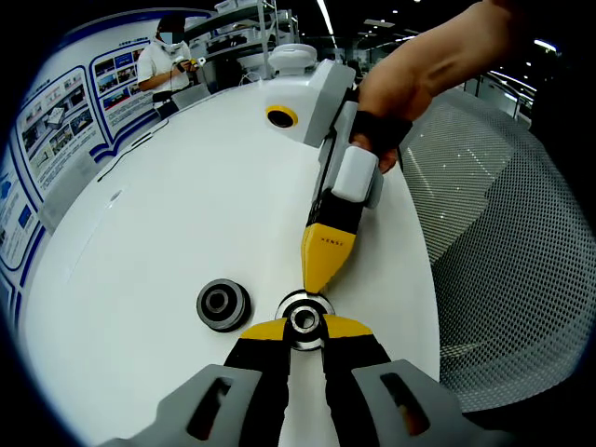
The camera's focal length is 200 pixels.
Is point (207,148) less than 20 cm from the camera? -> Nope
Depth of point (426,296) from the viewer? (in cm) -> Approximately 13.9 cm
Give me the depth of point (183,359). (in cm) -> Approximately 11.5 cm
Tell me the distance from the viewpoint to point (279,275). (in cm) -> Approximately 16.7 cm
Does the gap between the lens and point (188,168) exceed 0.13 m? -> Yep
